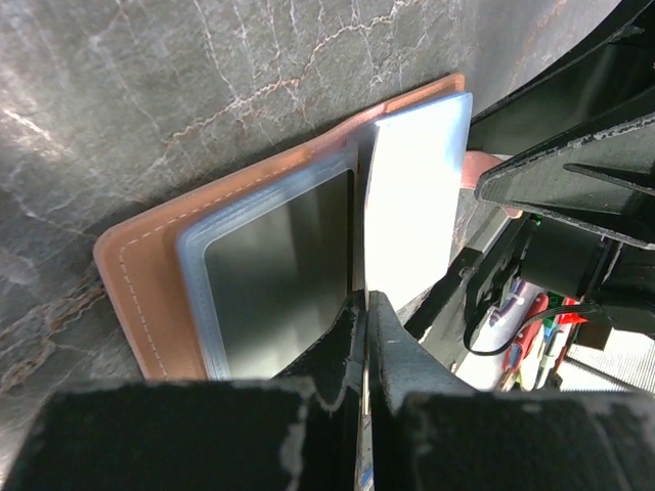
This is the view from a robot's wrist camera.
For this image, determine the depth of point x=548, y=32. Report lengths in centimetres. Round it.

26 centimetres

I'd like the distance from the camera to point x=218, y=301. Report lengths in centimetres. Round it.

12 centimetres

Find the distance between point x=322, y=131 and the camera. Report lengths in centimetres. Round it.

13 centimetres

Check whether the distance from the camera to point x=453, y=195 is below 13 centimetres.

no

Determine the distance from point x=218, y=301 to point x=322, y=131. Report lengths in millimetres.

57 millimetres

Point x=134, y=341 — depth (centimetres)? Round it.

10 centimetres

